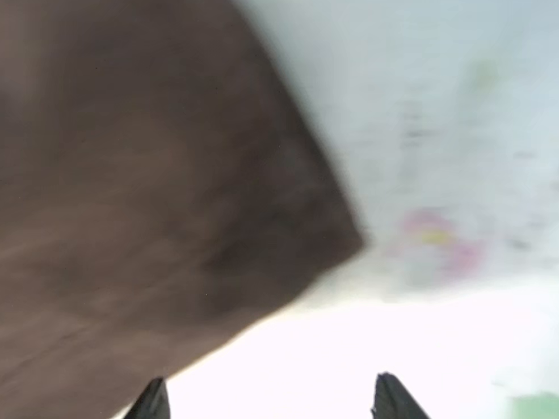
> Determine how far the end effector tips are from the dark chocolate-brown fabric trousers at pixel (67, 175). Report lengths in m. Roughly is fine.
0.07 m, roughly.
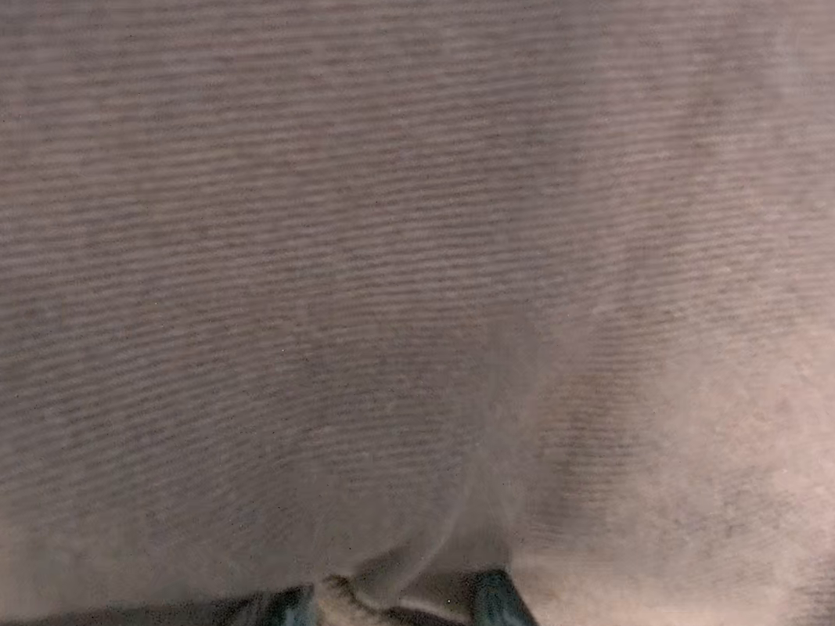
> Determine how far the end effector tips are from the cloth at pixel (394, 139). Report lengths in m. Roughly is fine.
0.07 m, roughly.
